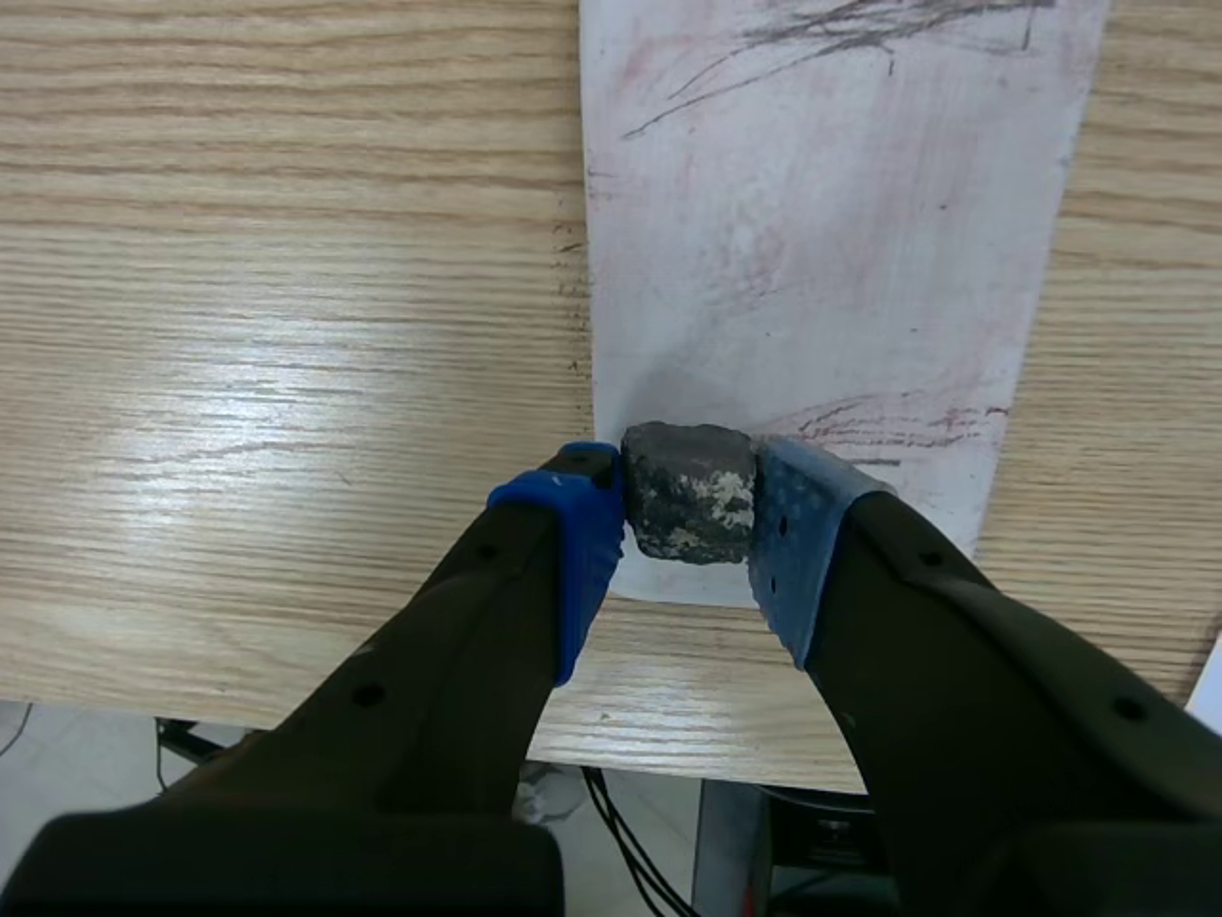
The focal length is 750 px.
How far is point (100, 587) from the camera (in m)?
0.166
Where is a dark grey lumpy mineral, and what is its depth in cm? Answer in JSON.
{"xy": [690, 476], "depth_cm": 12.5}
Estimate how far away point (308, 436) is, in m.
0.140
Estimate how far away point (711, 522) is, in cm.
12.9
